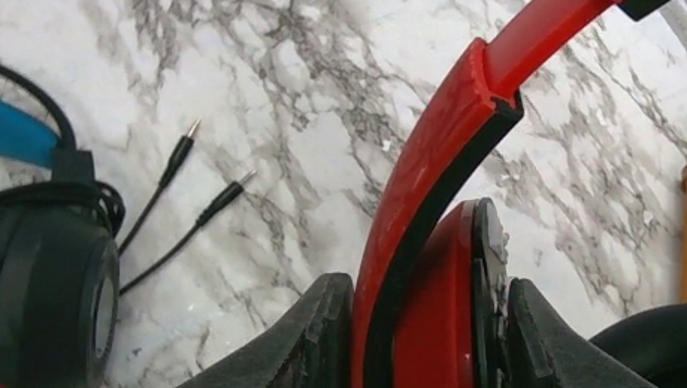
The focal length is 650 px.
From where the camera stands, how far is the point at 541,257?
43.0 centimetres

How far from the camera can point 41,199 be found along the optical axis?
0.30 meters

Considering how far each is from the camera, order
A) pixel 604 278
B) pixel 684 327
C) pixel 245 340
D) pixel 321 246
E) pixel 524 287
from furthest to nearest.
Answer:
pixel 604 278
pixel 321 246
pixel 245 340
pixel 684 327
pixel 524 287

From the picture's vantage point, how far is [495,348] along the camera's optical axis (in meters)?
0.11

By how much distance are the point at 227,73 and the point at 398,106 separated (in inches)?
4.48

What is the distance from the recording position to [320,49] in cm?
46.1

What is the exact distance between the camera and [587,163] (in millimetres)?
468

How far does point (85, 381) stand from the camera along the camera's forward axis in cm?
29.2

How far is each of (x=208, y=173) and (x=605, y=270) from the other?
273 mm

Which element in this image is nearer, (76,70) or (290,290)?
(290,290)

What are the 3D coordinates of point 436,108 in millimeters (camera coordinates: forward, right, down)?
(103, 15, -14)

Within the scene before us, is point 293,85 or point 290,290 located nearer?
point 290,290

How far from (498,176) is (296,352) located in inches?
14.54

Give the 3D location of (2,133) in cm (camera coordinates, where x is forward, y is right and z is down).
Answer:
(37.0, -17.4, -3.1)

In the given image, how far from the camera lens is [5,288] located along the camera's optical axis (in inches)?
10.57

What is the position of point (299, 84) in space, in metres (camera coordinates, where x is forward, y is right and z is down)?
(0.447, -0.028, -0.073)

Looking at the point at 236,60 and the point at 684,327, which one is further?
the point at 236,60

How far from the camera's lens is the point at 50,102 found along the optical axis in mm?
366

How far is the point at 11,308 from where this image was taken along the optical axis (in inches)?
10.53

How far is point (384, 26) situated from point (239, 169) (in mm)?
156

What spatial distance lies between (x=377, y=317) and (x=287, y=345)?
0.02 meters

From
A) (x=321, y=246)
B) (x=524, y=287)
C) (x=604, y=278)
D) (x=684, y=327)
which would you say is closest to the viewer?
(x=524, y=287)

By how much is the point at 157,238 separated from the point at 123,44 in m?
0.13
